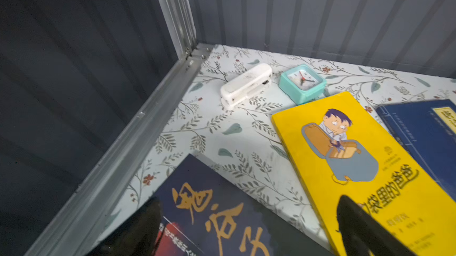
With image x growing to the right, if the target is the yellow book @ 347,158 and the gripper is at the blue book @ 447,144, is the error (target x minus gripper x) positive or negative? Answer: Negative
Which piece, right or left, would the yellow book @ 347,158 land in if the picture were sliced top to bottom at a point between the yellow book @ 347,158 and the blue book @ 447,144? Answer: Left
